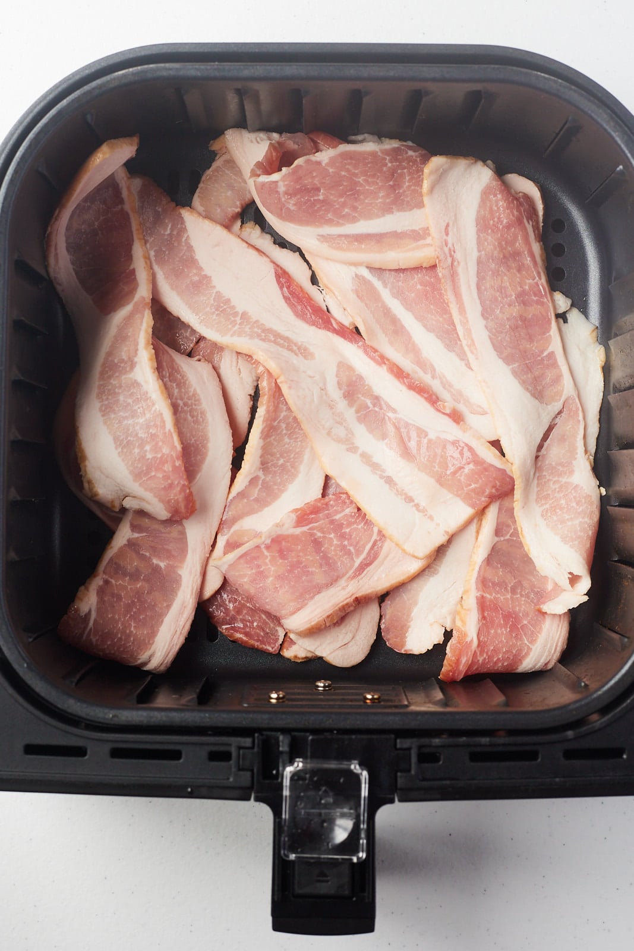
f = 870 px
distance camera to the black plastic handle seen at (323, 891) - 297 mm
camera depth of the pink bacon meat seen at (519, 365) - 374 mm
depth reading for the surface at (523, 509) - 373 mm
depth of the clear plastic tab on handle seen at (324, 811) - 298 mm
